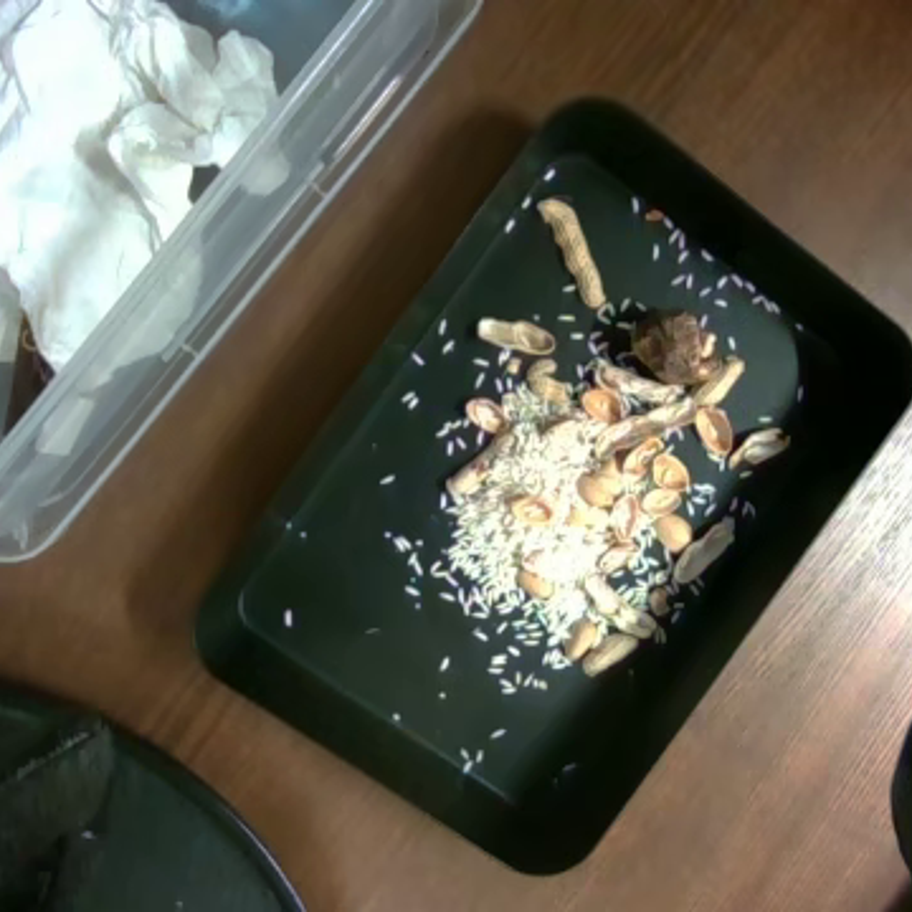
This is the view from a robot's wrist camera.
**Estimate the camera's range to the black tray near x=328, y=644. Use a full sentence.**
The camera sees the black tray near x=328, y=644 at a depth of 35.7cm.

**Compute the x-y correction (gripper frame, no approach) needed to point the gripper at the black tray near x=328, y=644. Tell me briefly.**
You'd move 7.5cm left and 15.2cm down.

